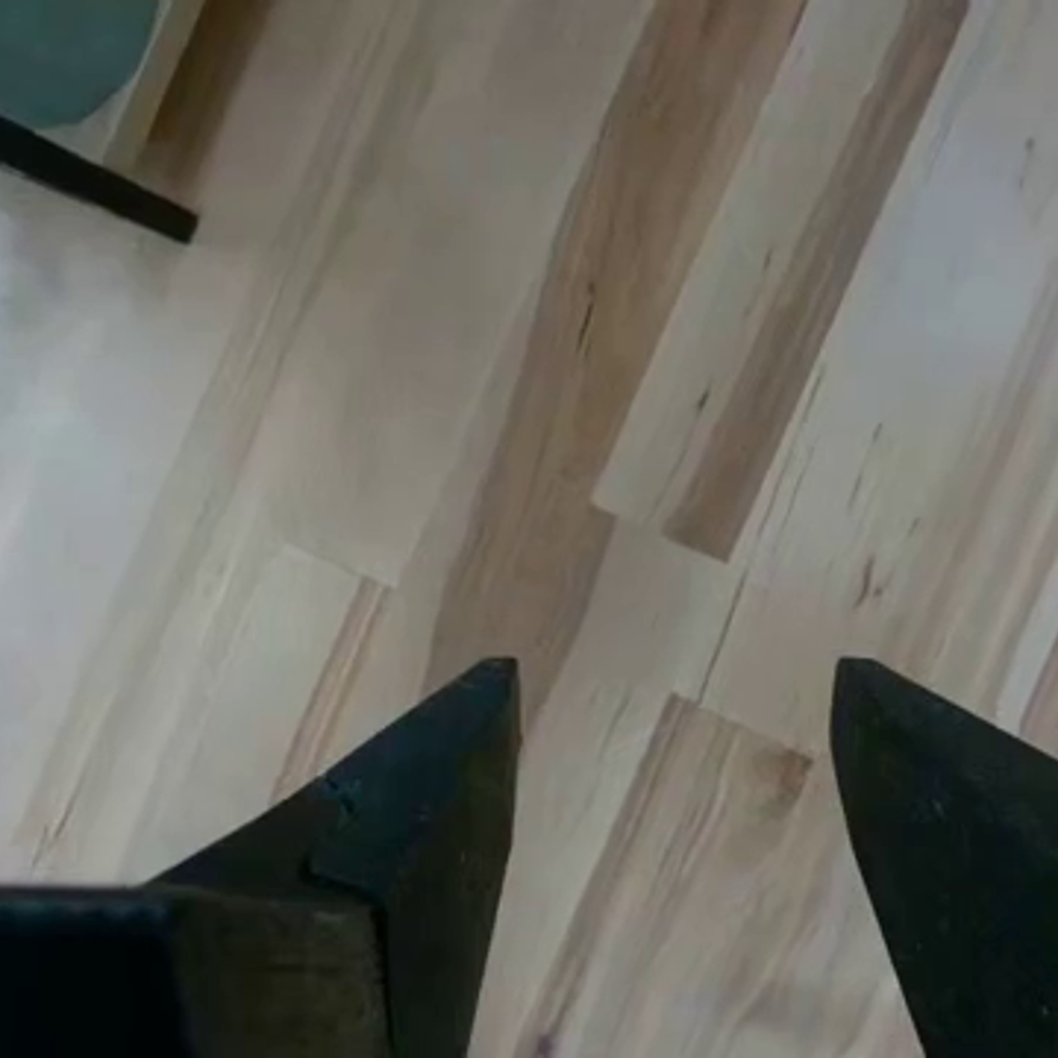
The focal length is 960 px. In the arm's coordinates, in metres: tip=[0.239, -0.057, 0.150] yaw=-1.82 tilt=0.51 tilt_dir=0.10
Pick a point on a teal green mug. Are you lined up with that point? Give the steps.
Teal green mug: at (39, 57)
Spot straight below the gripper: (749, 676)
Error right in the image ≈ -0.174 m
Error up in the image ≈ 0.159 m
Image right, in the arm's axes = (cos(yaw), sin(yaw)) = (cos(-1.82), sin(-1.82)) = (-0.247, -0.969)
Image up, in the arm's axes = (-sin(yaw), cos(yaw)) = (0.969, -0.247)
Move = error right × image right + error up × image up = -0.174 × (-0.247, -0.969) + 0.159 × (0.969, -0.247) = (0.197, 0.129) m
Target = tip + move = (0.239, -0.057) + (0.197, 0.129) = (0.436, 0.072) m
Distance to move = √(0.197² + 0.129²) = 0.235 m
Lined up (within 0.02 m)? 0.235 ≥ 0.02, so no
